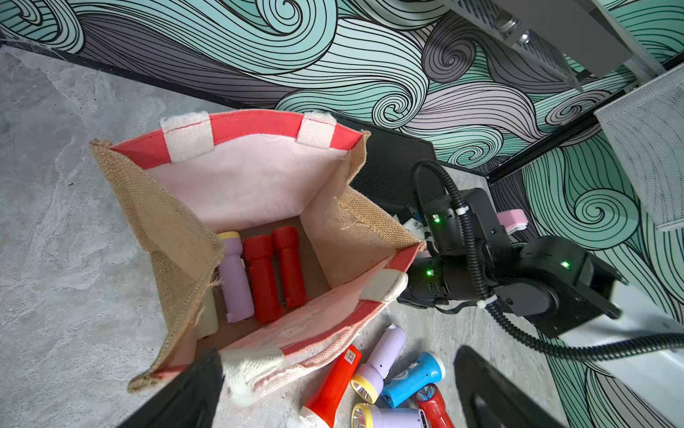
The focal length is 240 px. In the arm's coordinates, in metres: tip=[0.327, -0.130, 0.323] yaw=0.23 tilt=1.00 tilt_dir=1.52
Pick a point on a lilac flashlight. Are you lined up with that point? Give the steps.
Lilac flashlight: pixel (371, 373)
Going straight down, the gripper lands at: (288, 351)
Gap right in the image ~ 0.188 m
Gap up in the image ~ -0.033 m
Image right, in the arm's axes = (cos(yaw), sin(yaw)) = (cos(0.23), sin(0.23)) = (0.974, 0.228)
Image up, in the arm's axes = (-sin(yaw), cos(yaw)) = (-0.228, 0.974)
Move = gap right * image right + gap up * image up = 0.188 * (0.974, 0.228) + (-0.033) * (-0.228, 0.974) = (0.191, 0.011) m
Target = tip + move = (0.327, -0.130) + (0.191, 0.011) = (0.518, -0.119) m
Distance to move = sqrt(0.191**2 + 0.011**2) = 0.191 m
Lined up (within 0.02 m)? 0.191 >= 0.02, so no
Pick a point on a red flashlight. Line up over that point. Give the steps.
Red flashlight: pixel (428, 398)
Going straight down, the gripper lands at: (288, 351)
Gap right in the image ~ 0.301 m
Gap up in the image ~ -0.073 m
Image right, in the arm's axes = (cos(yaw), sin(yaw)) = (cos(0.23), sin(0.23)) = (0.974, 0.228)
Image up, in the arm's axes = (-sin(yaw), cos(yaw)) = (-0.228, 0.974)
Move = gap right * image right + gap up * image up = 0.301 * (0.974, 0.228) + (-0.073) * (-0.228, 0.974) = (0.310, -0.002) m
Target = tip + move = (0.327, -0.130) + (0.310, -0.002) = (0.637, -0.132) m
Distance to move = sqrt(0.310**2 + (-0.002)**2) = 0.310 m
Lined up to begin with (within 0.02 m)? 0.310 >= 0.02, so no
